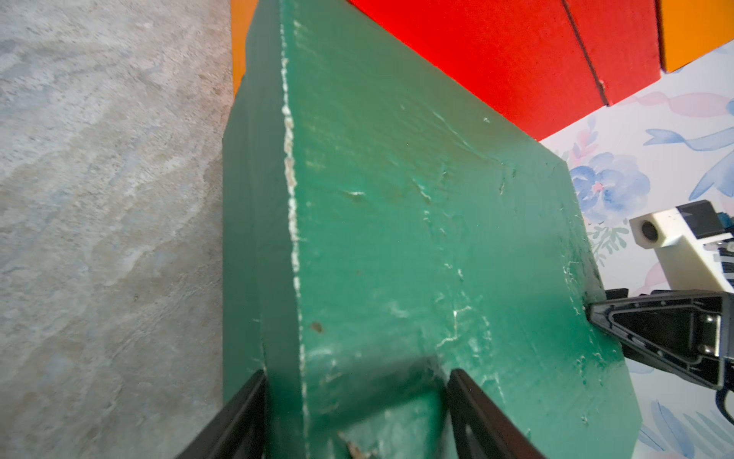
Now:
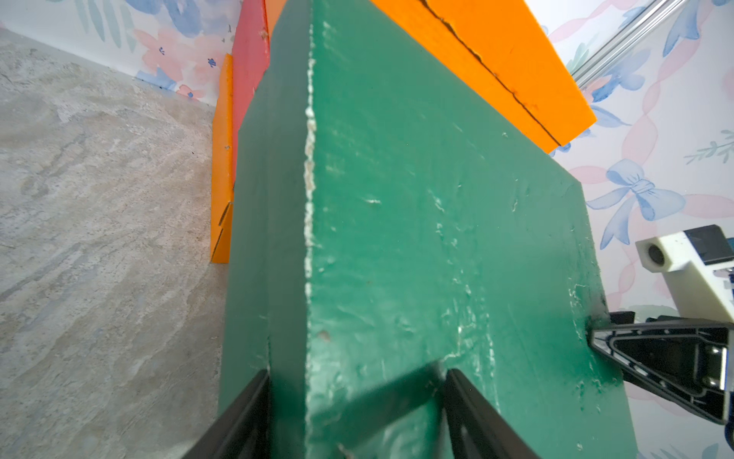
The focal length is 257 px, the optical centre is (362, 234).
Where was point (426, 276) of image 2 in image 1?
moved
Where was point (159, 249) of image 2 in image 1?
[156, 90]
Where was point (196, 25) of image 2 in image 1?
out of view
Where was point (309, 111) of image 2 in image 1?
moved
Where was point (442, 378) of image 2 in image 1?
moved
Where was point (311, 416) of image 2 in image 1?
moved
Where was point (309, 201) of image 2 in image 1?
moved
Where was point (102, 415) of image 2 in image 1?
[78, 326]
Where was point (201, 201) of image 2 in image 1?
[217, 36]
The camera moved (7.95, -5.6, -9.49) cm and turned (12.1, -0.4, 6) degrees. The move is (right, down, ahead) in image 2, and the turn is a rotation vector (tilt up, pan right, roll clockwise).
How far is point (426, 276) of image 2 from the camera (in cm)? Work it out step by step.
Same point in image 1: it moved, so can't triangulate
Estimated depth ≈ 10.4 cm
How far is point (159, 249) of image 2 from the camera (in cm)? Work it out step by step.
Same point in image 1: (156, 90)
Lens distortion: small, but non-square pixels can throw off triangulation
Estimated depth ≈ 29.4 cm
